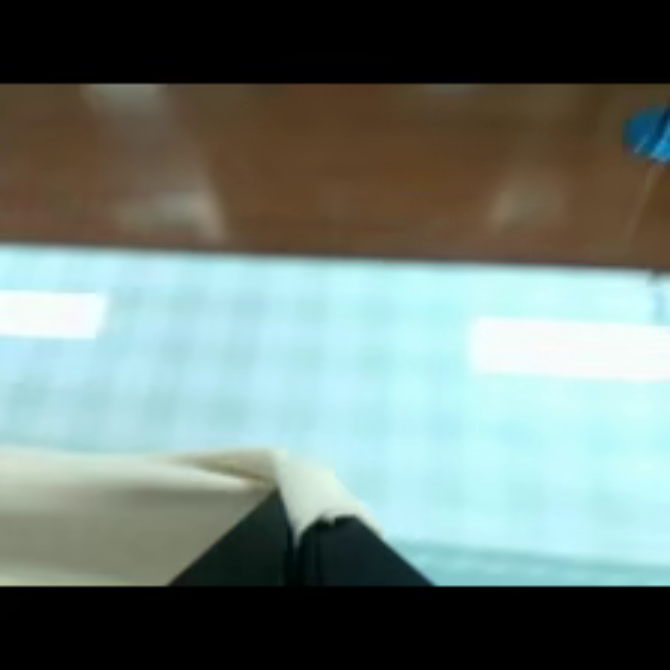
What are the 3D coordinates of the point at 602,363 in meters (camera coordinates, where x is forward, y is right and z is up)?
(0.718, 0.326, 0.009)

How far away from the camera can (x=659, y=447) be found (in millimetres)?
663

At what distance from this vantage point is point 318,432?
27.74 inches

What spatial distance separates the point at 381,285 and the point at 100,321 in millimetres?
325

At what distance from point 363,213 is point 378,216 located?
0.063 ft

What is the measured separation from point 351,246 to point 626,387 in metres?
0.338

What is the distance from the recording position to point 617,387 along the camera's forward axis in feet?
2.304

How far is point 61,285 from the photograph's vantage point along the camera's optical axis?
0.819 m

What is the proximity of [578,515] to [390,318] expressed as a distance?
0.280m

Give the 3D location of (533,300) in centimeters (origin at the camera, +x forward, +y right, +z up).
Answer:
(75.9, 26.9, 7.9)

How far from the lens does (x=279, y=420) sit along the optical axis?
2.342 ft

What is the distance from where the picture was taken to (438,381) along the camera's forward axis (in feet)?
2.368

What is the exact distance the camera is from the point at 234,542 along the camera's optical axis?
0.152m

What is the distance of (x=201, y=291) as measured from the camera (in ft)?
2.625

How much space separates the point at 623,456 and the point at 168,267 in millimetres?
534

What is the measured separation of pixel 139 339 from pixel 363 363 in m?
0.252

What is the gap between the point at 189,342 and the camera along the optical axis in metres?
0.763

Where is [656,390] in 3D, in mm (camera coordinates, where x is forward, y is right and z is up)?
(698, 371, -18)
